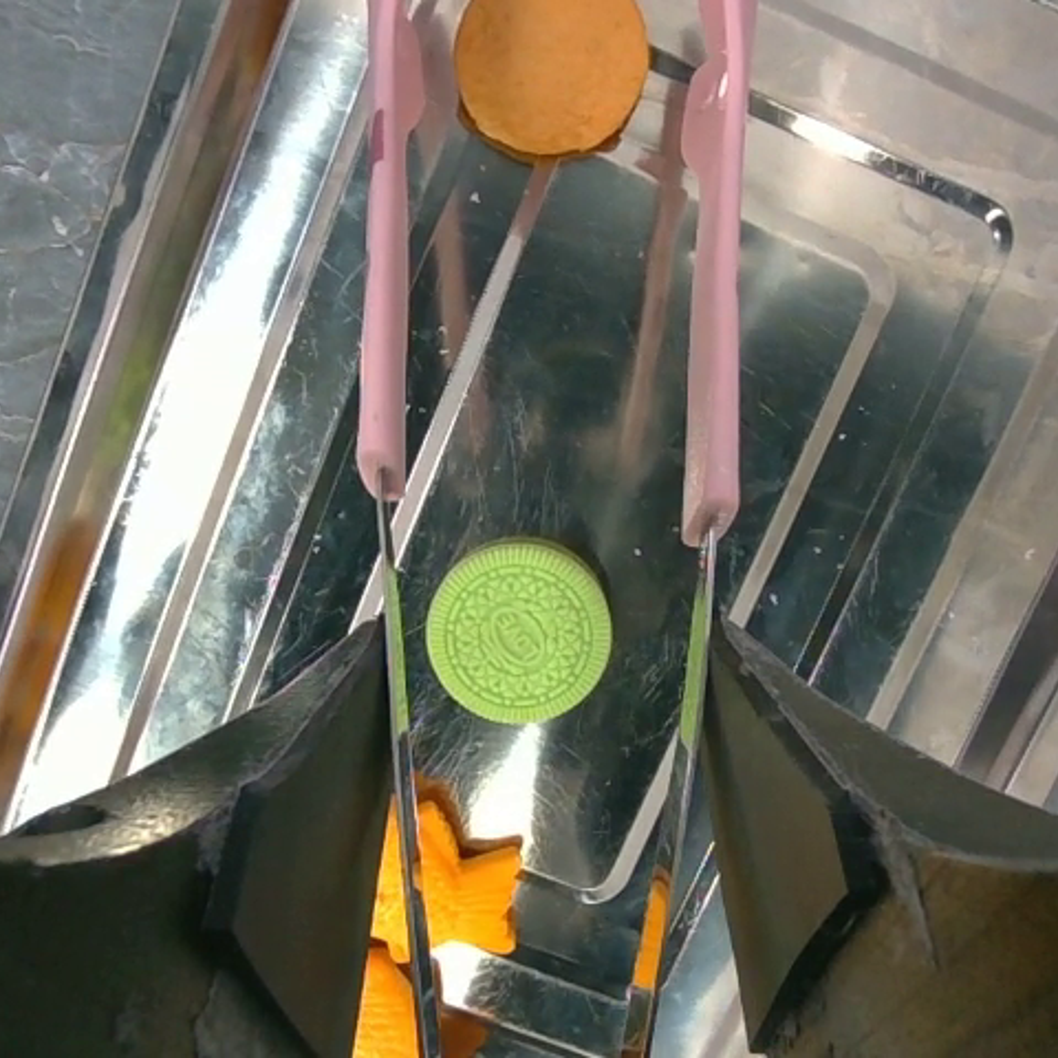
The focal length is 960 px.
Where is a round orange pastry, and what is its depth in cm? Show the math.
Position in the image: (549, 71)
Opposite edges: (457, 81), (644, 81)
Span in pixels = 644 - 457 = 187 px
Physical span ≈ 4.2 cm
Distance from the camera = focal length × physical span / span in pixels = 960 × 4.2 / 187 = 21.6 cm
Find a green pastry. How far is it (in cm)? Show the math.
Position in the image: (519, 631)
Opposite edges: (519, 536), (519, 724)
Span in pixels = 724 - 536 = 188 px
Physical span ≈ 4.6 cm
Distance from the camera = focal length × physical span / span in pixels = 960 × 4.6 / 188 = 23.5 cm
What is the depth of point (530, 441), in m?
0.231
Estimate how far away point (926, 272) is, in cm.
22.5
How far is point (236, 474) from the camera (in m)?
0.231
